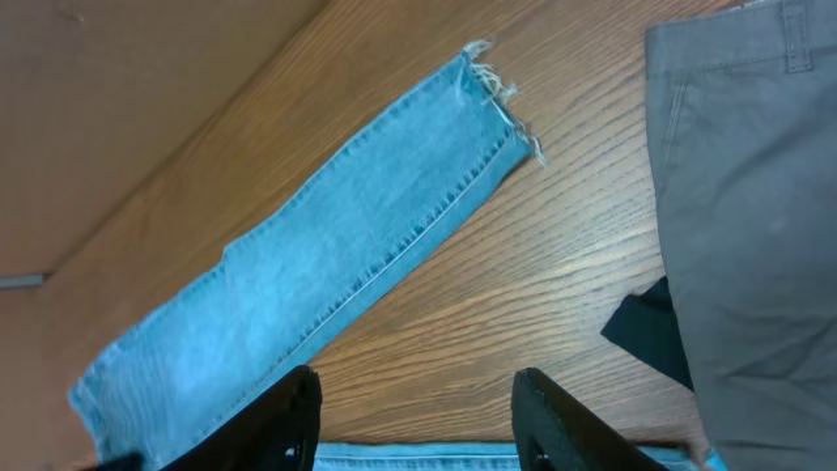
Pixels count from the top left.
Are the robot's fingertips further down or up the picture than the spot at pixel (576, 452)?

Up

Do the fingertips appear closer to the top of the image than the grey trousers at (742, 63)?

Nope

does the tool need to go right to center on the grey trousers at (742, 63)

Yep

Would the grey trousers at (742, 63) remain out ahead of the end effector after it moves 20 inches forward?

Nope

